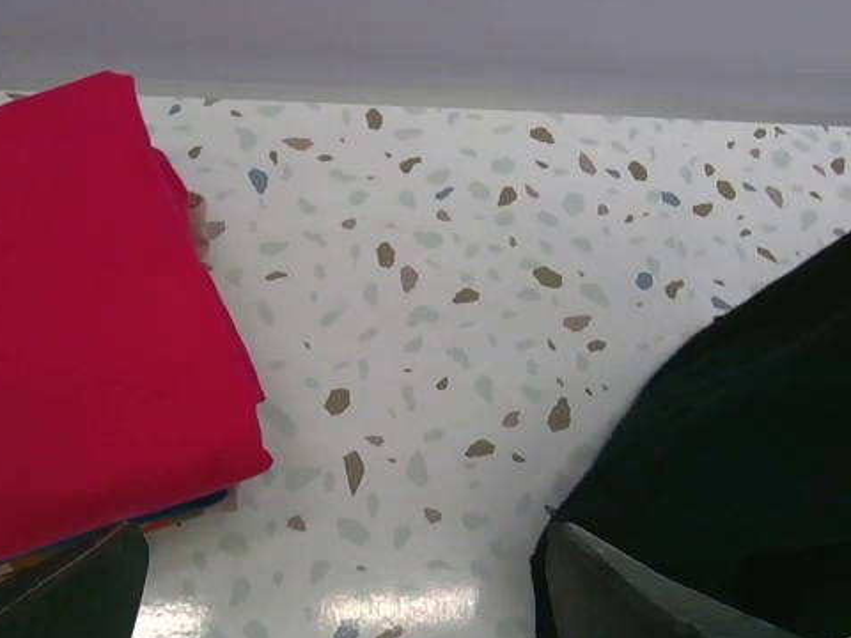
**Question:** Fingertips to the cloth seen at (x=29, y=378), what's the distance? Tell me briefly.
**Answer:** About 0.203 m.

